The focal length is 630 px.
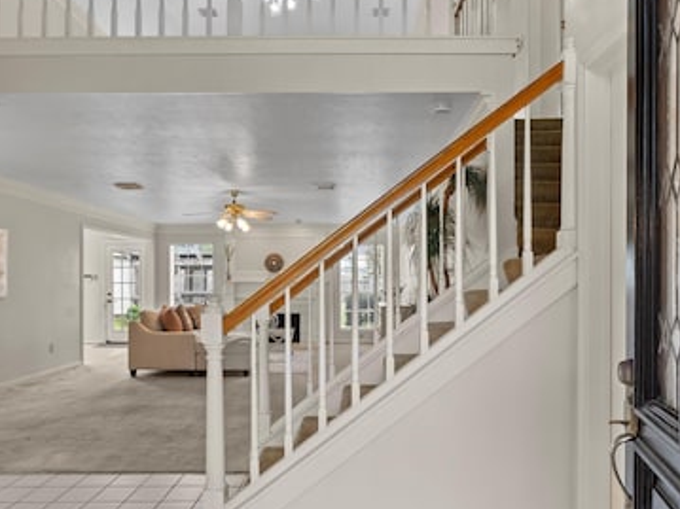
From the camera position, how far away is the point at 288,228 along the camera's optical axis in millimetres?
12187

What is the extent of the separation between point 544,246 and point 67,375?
273 inches

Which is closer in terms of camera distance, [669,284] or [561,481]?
[669,284]

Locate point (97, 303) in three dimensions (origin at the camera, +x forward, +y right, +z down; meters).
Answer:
(12.30, -4.74, 0.98)

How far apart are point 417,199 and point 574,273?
68 centimetres

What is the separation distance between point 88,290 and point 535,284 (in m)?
11.2

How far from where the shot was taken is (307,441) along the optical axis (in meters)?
2.44

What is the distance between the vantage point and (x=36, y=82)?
12.6 feet

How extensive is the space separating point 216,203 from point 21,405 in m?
3.58

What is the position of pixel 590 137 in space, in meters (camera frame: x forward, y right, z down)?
(2.33, 0.93, -0.43)

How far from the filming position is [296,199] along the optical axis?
830 cm

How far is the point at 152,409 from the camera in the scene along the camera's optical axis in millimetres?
5990

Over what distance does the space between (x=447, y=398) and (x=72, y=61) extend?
2977 mm

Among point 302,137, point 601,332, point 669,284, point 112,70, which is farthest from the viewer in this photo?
point 302,137

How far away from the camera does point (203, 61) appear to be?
3776mm

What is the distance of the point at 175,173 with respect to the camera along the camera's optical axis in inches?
251

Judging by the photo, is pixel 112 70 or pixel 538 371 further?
pixel 112 70

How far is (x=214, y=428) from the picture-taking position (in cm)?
248

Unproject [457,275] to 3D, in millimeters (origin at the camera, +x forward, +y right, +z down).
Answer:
(2405, 453, 83)

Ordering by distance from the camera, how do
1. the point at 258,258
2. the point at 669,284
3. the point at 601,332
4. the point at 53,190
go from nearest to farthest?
the point at 669,284 → the point at 601,332 → the point at 53,190 → the point at 258,258

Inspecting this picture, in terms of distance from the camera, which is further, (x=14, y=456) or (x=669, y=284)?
(x=14, y=456)

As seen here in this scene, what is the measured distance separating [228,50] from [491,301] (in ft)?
7.57

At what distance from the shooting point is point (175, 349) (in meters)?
8.00
